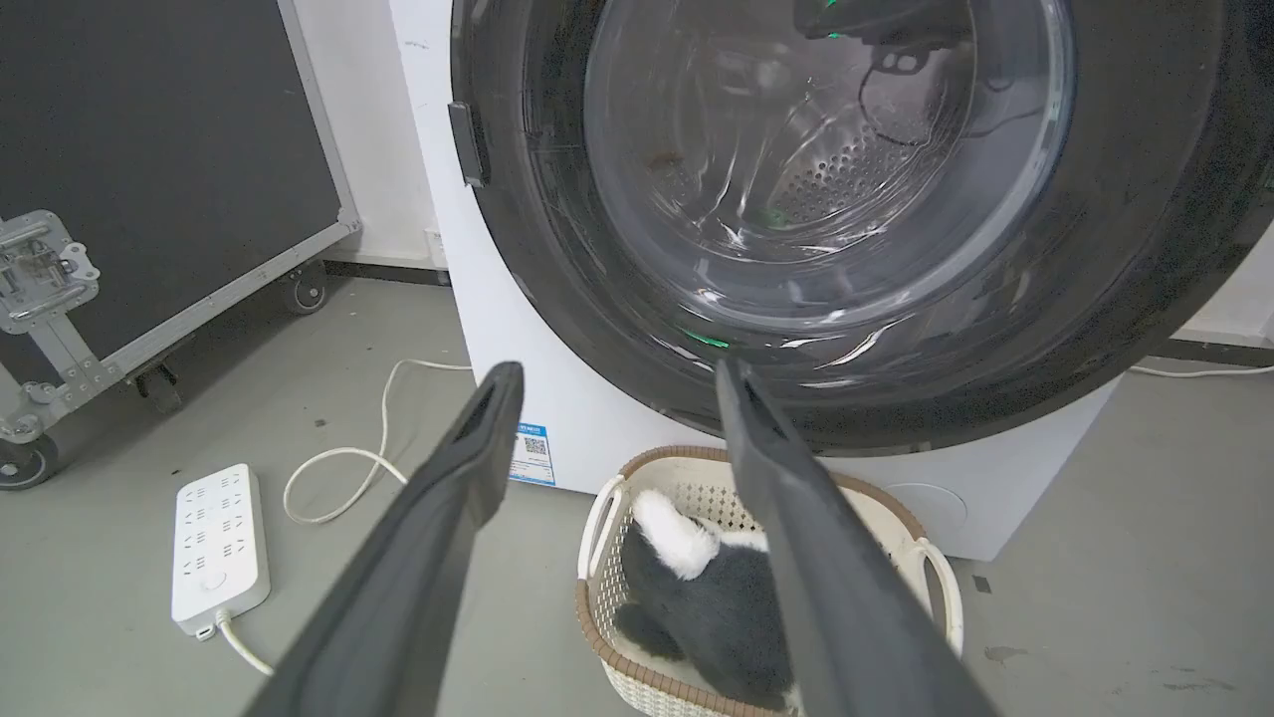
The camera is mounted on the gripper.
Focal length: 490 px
**Question:** Could the gripper sweep through the whole left half of the photo and hit the white power strip?
**Answer:** yes

**Question:** If the white power strip tows the handle behind it, which way is the pair heading in the image, right or left?
**Answer:** left

